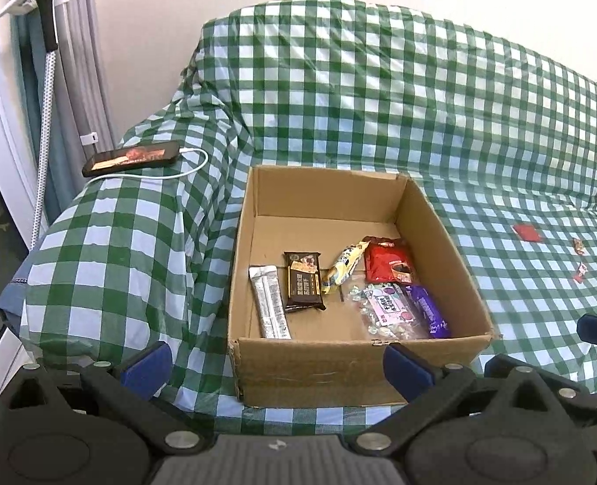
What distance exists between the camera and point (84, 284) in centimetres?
28.0

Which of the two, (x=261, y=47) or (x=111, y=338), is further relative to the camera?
(x=261, y=47)

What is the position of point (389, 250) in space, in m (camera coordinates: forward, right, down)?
(0.531, 0.153, 0.011)

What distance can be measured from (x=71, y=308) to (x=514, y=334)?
61.7cm

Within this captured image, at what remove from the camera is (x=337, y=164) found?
2.615 ft

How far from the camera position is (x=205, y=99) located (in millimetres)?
685

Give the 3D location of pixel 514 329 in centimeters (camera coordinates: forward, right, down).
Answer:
(44.7, 36.7, 13.9)

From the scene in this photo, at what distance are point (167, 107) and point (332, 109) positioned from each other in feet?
1.30

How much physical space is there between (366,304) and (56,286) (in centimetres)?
38.4

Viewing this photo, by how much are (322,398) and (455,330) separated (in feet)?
0.62

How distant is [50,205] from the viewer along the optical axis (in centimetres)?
76.0

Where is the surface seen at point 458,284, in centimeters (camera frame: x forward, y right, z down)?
(38.1, 20.7, 5.1)

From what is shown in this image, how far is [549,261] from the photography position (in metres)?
0.59

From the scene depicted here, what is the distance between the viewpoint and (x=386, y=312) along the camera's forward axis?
41.5 centimetres

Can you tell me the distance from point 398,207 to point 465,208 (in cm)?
25.8

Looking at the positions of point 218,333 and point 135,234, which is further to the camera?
point 218,333

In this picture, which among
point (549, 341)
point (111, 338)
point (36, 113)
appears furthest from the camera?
point (36, 113)

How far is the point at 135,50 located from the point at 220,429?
41.49 inches

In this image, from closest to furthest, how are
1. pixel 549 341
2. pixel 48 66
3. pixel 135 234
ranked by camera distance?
1. pixel 135 234
2. pixel 549 341
3. pixel 48 66

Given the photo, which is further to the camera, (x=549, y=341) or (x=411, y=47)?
(x=411, y=47)

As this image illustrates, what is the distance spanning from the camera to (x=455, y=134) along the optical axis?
0.75m

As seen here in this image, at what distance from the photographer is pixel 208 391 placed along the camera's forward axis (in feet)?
1.18

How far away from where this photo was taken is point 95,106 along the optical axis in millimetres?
820
